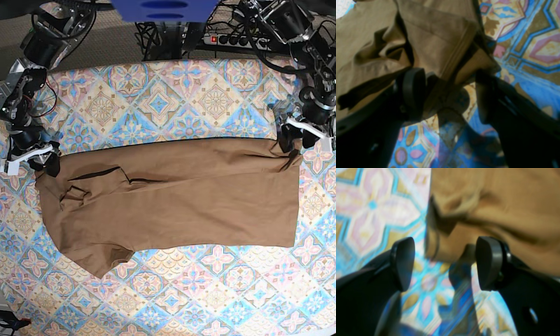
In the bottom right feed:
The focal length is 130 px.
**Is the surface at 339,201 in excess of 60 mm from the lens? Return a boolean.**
True

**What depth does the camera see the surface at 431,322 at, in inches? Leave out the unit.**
4.7

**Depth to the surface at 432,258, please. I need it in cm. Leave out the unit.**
13.1

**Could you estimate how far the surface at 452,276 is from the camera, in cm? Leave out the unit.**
13.5

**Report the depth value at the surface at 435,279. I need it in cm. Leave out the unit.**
12.9

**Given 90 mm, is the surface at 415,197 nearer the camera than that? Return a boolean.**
False

